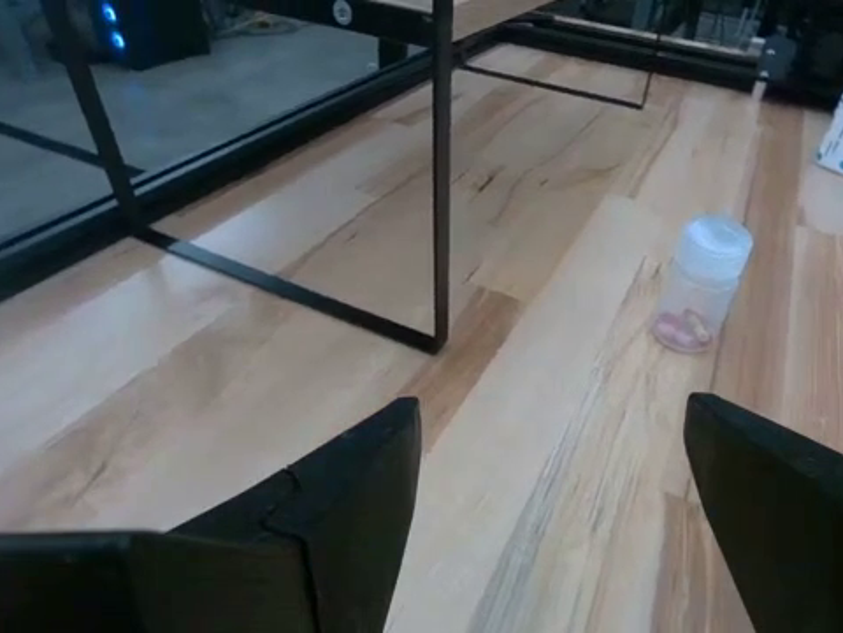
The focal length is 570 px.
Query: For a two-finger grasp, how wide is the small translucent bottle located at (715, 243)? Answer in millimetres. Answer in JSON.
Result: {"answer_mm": 32}
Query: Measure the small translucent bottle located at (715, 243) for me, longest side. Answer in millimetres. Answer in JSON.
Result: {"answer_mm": 70}
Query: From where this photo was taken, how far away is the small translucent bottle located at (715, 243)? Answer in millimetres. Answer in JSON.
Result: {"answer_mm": 258}
